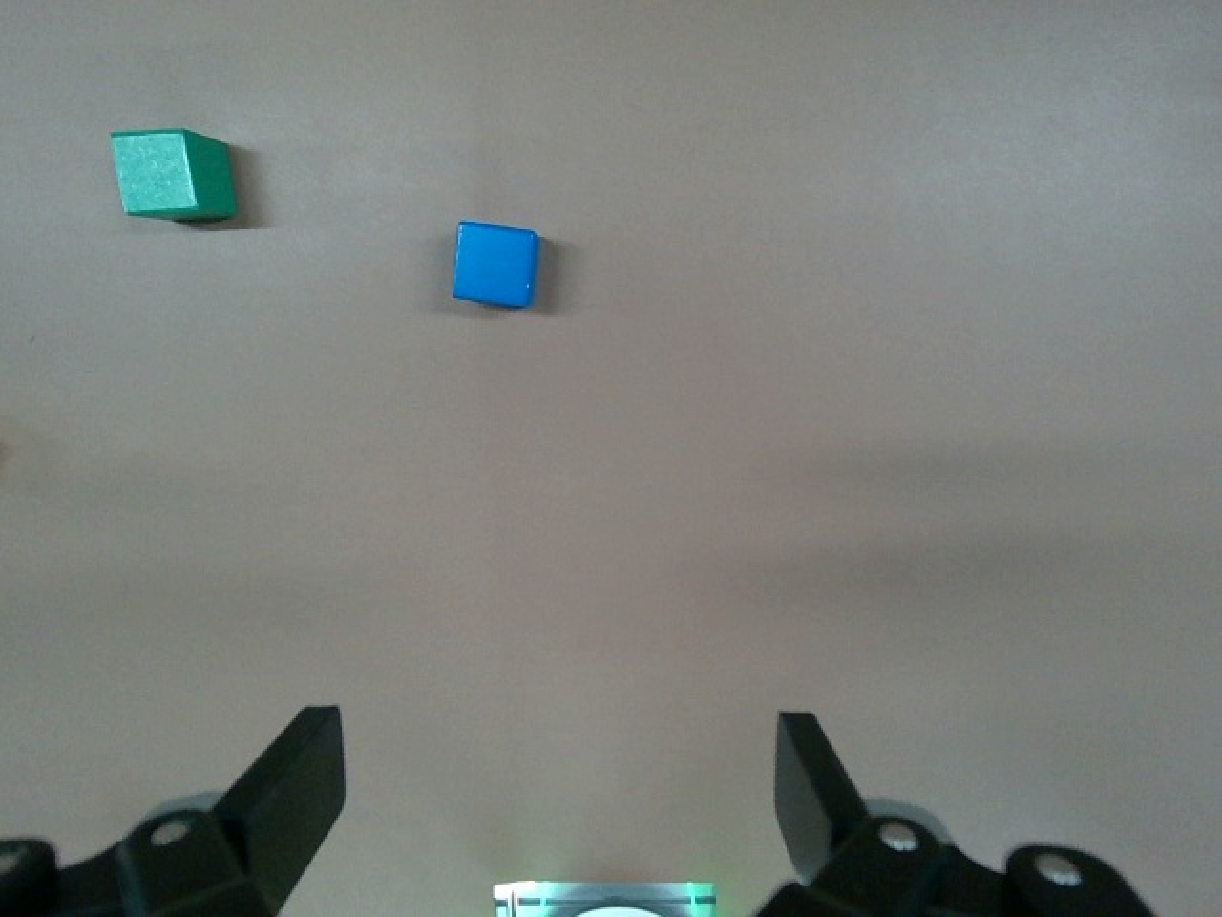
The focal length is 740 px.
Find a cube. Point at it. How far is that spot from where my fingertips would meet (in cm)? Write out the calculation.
Where the fingertips would meet: at (567, 730), depth: about 16.4 cm
Cube: at (172, 170), depth: about 46.9 cm
Ahead = object depth - fingertip depth = 46.9 - 16.4 = 30.5 cm
Right of the fingertips: about -27.3 cm
Down from the fingertips: about -24.6 cm
Straight-line distance = sqrt(ahead^2 + right^2 + down^2) = sqrt(30.5^2 + (-27.3)^2 + (-24.6)^2) = 47.8 cm
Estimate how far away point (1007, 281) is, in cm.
52.9
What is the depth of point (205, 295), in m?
0.535
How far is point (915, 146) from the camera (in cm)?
50.8
